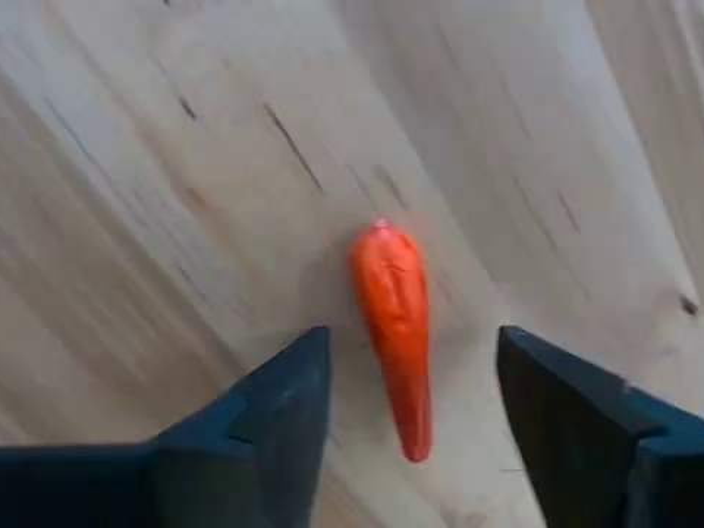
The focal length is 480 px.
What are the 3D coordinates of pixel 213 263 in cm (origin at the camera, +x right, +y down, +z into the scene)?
(-2.9, 0.0, 10.2)

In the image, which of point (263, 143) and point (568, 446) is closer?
point (568, 446)

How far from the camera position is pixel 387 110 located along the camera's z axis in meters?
0.10

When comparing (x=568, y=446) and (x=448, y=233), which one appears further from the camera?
(x=448, y=233)

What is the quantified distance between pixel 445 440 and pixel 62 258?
97mm

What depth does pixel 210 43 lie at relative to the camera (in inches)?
3.50

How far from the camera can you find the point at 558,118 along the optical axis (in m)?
0.10

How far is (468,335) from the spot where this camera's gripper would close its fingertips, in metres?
0.01

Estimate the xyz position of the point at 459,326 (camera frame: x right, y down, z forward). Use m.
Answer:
(0.026, 0.015, 0.111)

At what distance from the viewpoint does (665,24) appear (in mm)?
94

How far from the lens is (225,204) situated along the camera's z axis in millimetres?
98

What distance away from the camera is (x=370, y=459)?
0.12 metres

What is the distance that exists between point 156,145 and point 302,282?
0.04 meters

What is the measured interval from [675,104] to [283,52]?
0.275 ft

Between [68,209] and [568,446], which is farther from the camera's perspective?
[68,209]

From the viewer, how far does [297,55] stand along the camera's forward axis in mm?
91

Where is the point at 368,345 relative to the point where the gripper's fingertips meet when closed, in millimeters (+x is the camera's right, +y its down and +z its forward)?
(-13, 0, 2)

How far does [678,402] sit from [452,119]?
100 millimetres

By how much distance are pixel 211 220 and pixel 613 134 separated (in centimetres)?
8.8

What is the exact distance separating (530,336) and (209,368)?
71mm

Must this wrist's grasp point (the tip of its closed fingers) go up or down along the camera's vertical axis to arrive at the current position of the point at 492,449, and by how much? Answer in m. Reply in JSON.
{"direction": "down", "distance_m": 0.030}

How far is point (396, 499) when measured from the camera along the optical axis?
126mm

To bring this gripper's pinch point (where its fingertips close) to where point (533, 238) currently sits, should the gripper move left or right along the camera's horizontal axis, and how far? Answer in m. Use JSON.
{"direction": "right", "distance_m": 0.024}

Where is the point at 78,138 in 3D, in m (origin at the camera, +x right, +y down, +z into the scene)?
(-0.051, -0.024, 0.092)

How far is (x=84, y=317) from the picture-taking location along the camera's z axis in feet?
0.34
